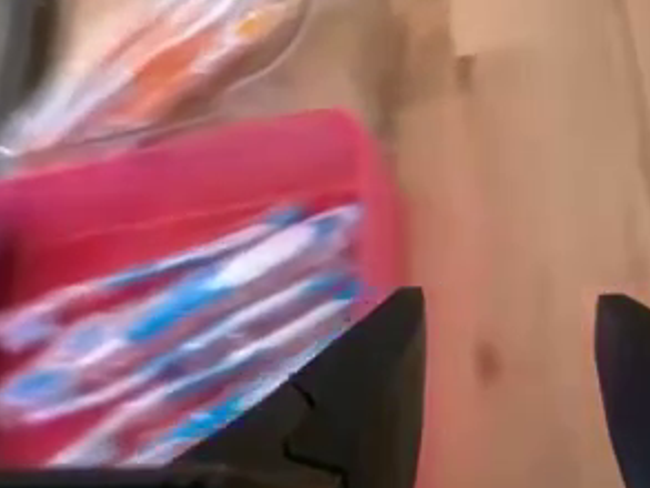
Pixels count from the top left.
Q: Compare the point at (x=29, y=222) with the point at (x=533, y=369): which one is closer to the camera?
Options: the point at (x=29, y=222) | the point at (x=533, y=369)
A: the point at (x=533, y=369)
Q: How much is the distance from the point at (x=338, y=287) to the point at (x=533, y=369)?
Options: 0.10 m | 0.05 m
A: 0.10 m
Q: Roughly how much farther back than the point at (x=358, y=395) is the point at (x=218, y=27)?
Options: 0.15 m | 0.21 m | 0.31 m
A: 0.31 m
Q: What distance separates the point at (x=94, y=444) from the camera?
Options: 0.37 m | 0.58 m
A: 0.37 m
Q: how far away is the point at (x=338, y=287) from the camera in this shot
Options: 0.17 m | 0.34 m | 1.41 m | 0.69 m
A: 0.34 m
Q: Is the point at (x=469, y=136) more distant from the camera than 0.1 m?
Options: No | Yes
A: Yes
